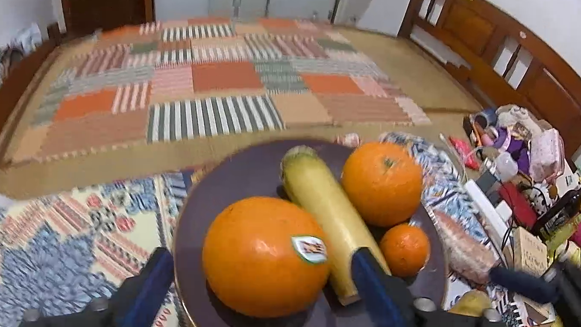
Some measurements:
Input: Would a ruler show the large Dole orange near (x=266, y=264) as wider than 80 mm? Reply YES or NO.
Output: NO.
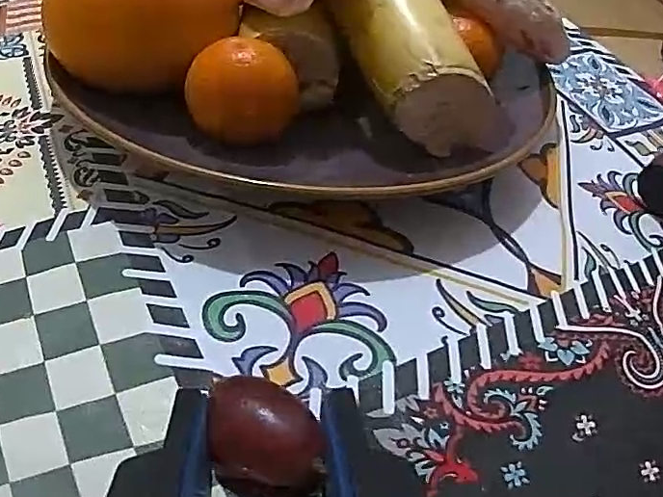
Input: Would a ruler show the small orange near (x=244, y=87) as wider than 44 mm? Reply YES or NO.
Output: NO.
